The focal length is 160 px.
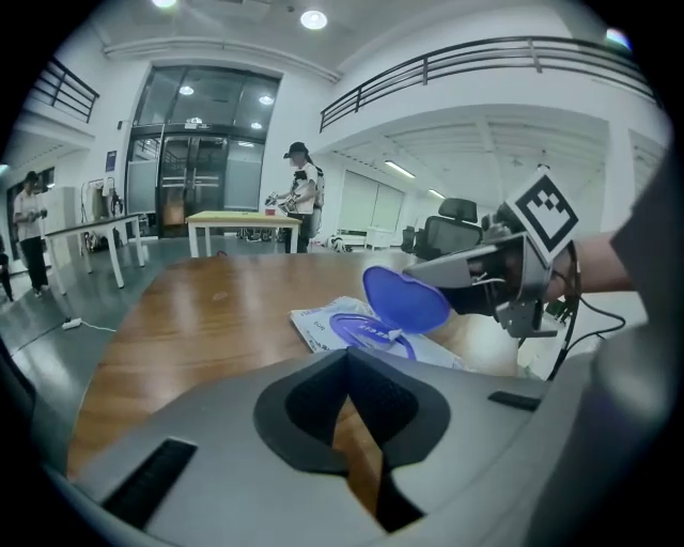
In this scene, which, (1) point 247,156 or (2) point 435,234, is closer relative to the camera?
(2) point 435,234

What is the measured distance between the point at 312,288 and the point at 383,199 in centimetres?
577.6

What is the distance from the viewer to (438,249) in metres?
1.245

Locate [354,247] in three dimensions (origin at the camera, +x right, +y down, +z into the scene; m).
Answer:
(0.326, -0.772, 5.118)

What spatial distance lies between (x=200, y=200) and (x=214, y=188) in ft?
1.350

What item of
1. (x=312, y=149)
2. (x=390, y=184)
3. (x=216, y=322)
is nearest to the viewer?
(x=216, y=322)

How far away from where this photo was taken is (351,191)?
15.136 ft

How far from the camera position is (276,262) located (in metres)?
0.434

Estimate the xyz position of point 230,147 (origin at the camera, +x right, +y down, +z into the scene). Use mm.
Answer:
(-2560, -2782, 2636)

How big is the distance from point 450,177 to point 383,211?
2488 millimetres

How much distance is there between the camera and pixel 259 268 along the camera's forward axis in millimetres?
376

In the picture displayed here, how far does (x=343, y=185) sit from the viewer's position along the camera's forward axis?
4.387 meters

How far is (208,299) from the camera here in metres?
0.226

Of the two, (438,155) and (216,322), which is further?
(438,155)

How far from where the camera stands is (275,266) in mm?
406

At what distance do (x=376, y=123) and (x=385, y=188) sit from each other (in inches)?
137.80

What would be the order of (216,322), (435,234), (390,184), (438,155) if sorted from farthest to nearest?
(390,184)
(438,155)
(435,234)
(216,322)

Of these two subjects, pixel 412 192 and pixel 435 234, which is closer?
pixel 435 234

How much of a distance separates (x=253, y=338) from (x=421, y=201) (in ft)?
21.558

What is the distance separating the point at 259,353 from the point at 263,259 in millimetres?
338

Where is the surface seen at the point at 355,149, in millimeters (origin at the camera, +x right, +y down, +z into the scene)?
(274, -3001, 3384)

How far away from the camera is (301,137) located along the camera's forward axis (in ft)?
10.531

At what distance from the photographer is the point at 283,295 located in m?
0.288
